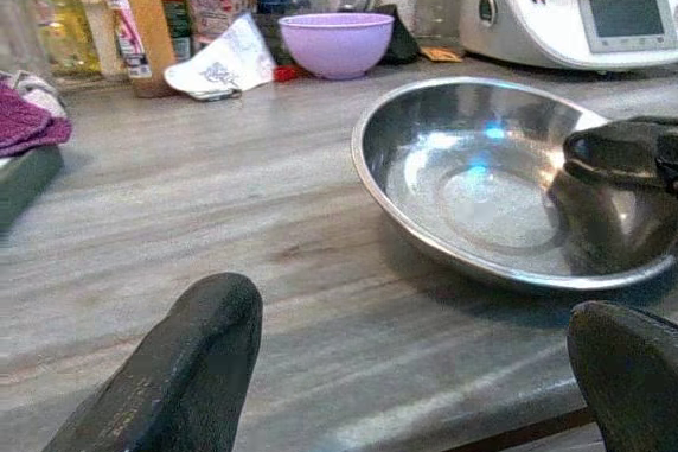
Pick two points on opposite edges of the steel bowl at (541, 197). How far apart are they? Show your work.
Real size ≈ 15.0 cm
Edge pixels: (361, 117), (675, 257)
Size in pixels = sqrt((675 - 361)^2 + (257 - 117)^2) = 344 px
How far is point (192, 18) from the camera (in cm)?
54.1
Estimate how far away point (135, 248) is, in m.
0.245
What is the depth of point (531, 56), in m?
0.565
